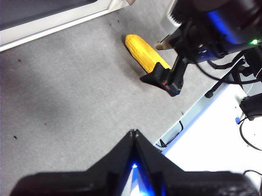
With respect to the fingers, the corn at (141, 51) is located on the right.
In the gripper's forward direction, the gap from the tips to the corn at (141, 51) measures 286 mm.
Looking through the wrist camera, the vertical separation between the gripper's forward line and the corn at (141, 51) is 27 mm up.
